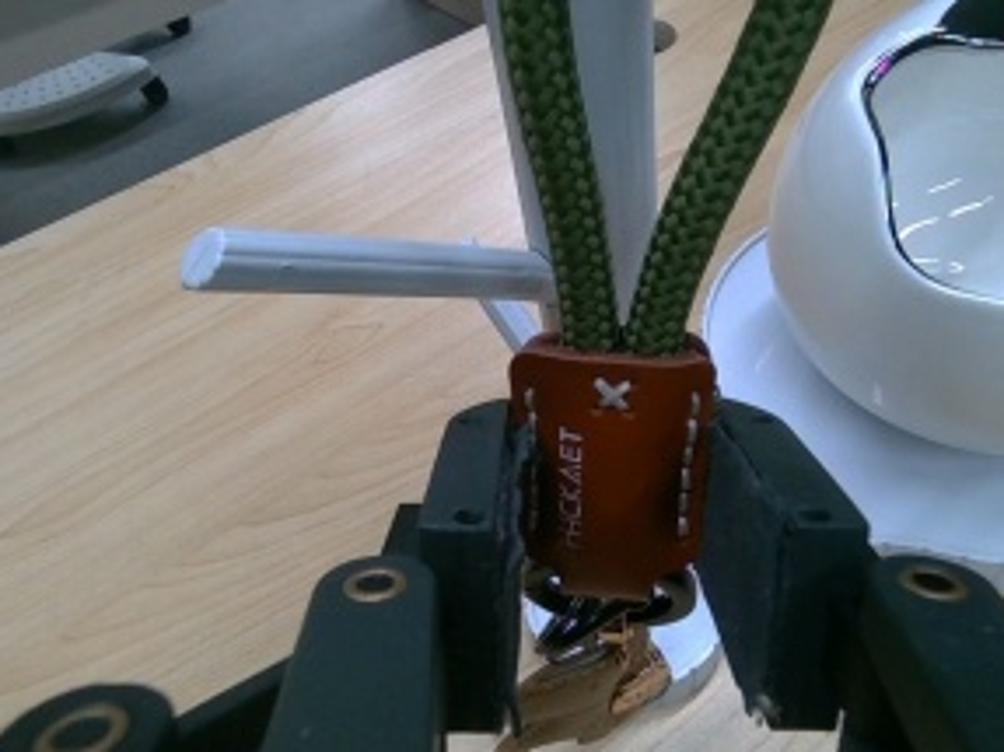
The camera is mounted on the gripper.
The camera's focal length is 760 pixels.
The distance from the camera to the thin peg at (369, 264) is 8.9 centimeters.
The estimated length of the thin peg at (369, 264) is 4.0 centimeters.
